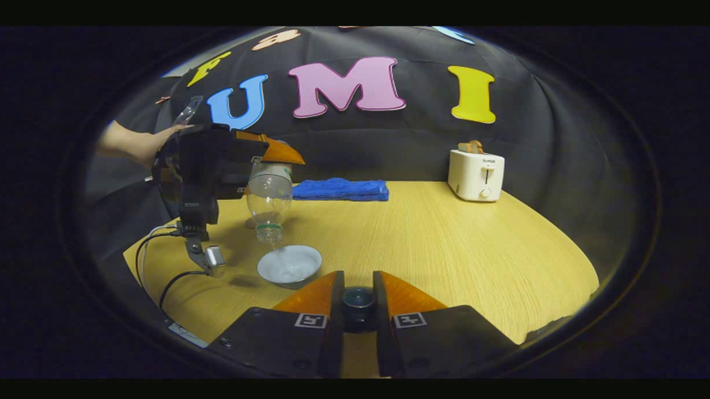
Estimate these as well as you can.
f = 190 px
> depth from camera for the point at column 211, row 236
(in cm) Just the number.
36.3
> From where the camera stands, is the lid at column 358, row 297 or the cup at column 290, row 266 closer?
lid
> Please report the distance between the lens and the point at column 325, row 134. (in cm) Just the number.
62.8
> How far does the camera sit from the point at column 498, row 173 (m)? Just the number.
0.423
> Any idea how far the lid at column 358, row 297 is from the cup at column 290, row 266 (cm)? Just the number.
18.3
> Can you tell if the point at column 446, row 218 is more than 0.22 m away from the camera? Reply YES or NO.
YES.
